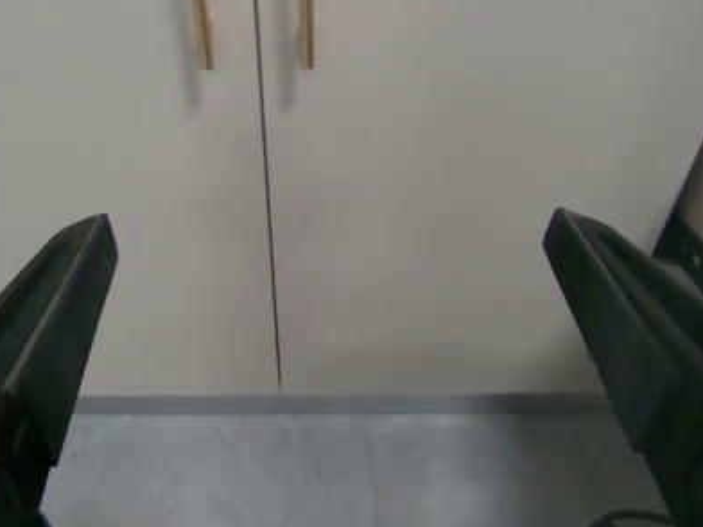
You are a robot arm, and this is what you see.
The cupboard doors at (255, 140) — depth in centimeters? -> 52.8
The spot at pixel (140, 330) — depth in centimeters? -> 66.7
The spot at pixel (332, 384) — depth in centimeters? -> 76.0
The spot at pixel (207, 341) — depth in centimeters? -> 68.8
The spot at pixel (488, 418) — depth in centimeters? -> 88.5
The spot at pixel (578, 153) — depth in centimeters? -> 57.3
